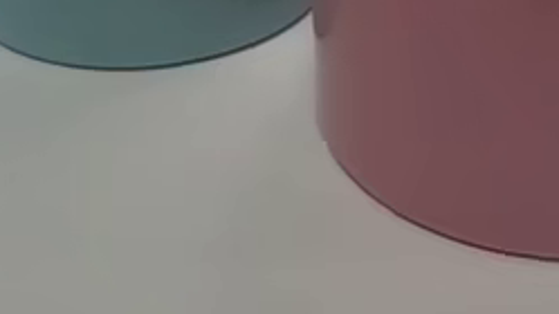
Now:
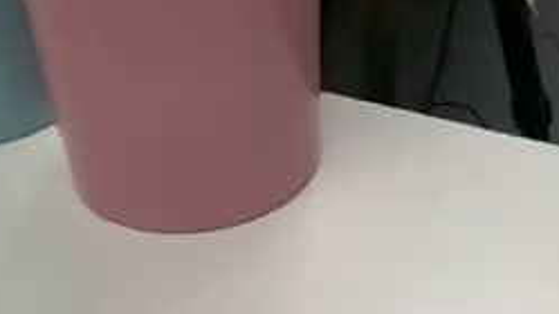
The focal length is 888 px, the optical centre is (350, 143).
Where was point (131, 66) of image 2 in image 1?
out of view
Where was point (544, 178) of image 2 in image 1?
out of view
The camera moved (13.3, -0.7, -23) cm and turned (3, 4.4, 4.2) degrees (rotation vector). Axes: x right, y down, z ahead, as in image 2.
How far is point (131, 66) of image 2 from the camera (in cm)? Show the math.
In image 1: out of view, so can't triangulate
Estimated depth ≈ 41.7 cm
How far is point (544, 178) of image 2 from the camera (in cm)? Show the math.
In image 1: out of view, so can't triangulate
Estimated depth ≈ 51.6 cm
